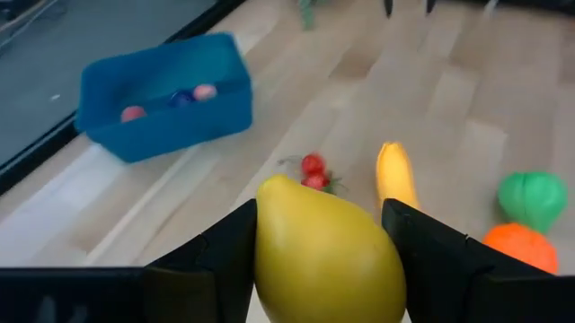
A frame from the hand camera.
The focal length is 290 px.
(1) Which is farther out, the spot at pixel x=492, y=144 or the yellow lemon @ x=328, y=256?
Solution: The spot at pixel x=492, y=144 sits farther back.
